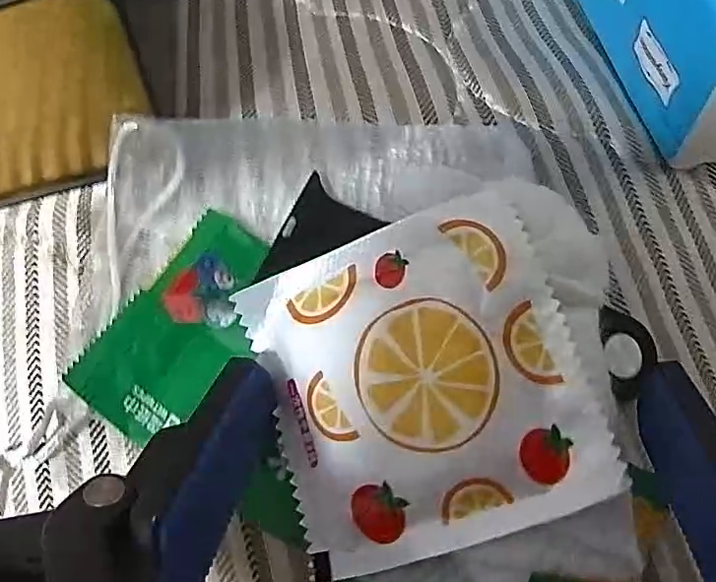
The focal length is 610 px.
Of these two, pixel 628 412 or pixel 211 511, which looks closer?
pixel 211 511

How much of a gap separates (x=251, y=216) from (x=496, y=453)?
0.08 m

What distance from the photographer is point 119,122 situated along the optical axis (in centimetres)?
13.3

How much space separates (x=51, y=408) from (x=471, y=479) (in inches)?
3.78

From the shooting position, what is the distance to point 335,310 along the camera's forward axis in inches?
4.73

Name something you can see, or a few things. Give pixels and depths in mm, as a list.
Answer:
- striped bed (365,0): 180 mm
- fruit packet (435,395): 110 mm

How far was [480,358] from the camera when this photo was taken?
4.30 inches

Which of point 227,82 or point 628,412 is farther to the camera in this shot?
point 227,82

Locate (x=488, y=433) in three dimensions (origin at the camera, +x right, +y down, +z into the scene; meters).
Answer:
(0.023, 0.027, 0.107)

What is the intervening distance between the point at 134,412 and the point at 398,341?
6.2 cm

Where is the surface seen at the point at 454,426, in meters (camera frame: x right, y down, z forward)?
(0.017, 0.025, 0.109)

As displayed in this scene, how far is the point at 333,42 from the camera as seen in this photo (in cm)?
17.2

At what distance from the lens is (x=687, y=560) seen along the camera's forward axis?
11.4cm

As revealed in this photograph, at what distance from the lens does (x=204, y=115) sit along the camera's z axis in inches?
6.33

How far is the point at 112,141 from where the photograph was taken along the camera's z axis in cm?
13.6

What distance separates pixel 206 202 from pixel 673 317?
12.2 centimetres

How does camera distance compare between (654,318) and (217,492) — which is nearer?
(217,492)

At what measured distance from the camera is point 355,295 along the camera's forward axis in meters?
0.12
